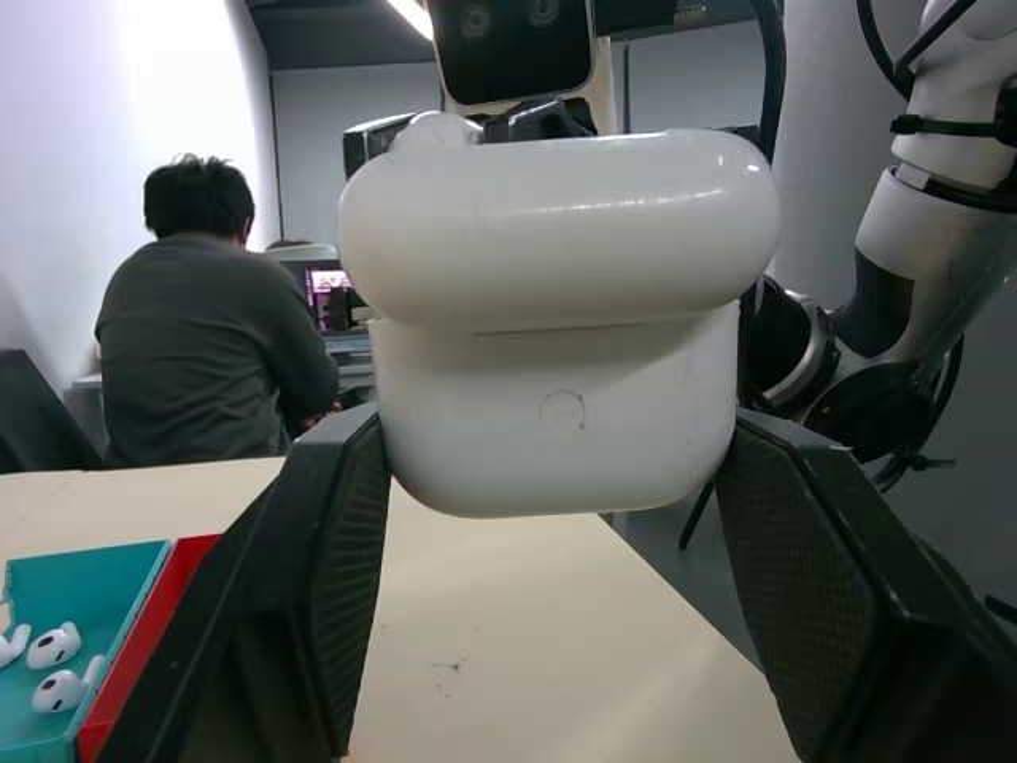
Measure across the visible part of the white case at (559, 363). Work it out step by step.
Real size ≈ 4.9 cm
Endpoints: (558, 143), (560, 513)
Size in the image = √((560 − 558)² + (513 − 143)²) = 370 px
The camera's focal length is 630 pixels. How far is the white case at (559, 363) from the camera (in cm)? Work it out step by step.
Depth = focal length × real size ÷ size in the image = 630 × 4.9 ÷ 370 = 8.3 cm
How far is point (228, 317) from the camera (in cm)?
107.0
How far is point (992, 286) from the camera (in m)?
0.280
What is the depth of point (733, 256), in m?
0.071
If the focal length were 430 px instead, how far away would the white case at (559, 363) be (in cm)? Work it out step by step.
Depth = focal length × real size ÷ size in the image = 430 × 4.9 ÷ 370 = 5.7 cm
